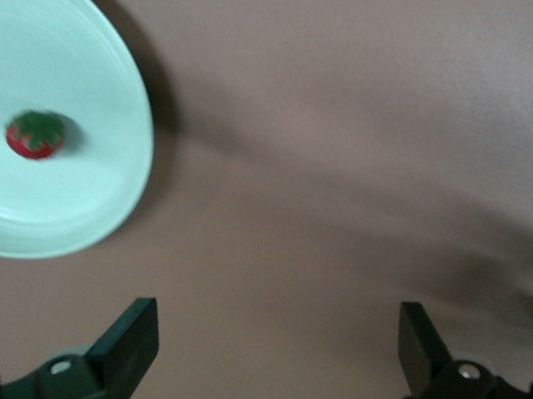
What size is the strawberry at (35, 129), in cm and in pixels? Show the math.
Actual size ≈ 3.0 cm
Edges: (35, 111), (35, 158)
Apparent size = 158 - 111 = 47 px
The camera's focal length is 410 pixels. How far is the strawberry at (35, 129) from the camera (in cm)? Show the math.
Distance = focal length * actual size / apparent size = 410 * 3.0 / 47 = 26.2 cm
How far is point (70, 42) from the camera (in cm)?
25.1
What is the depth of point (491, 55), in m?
0.259
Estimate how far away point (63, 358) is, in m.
0.109
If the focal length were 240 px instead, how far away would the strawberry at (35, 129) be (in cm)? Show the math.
Distance = focal length * actual size / apparent size = 240 * 3.0 / 47 = 15.3 cm
